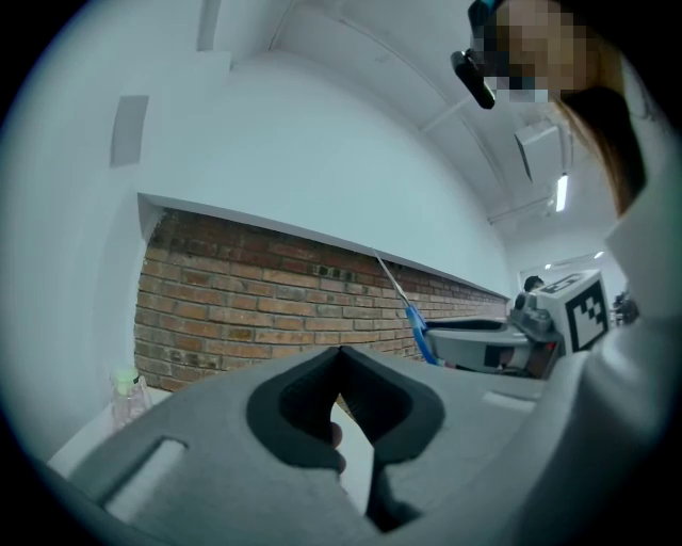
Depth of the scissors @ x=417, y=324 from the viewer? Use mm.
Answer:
171
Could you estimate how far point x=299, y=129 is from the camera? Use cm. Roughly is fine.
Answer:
61
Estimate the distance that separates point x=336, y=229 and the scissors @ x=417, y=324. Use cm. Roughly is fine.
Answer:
51
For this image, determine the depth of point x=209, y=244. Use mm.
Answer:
502
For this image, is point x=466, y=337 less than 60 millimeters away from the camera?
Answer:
nope
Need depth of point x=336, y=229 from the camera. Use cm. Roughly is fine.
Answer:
62
